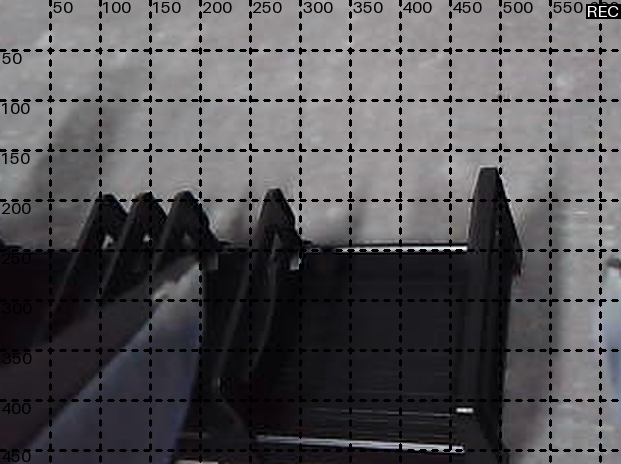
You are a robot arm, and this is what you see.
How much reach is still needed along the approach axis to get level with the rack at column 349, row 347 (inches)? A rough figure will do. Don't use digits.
ten inches
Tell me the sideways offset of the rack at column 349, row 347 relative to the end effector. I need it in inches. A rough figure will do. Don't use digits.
left by one inch
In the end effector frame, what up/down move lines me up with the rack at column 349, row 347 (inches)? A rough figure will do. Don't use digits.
down by eight inches
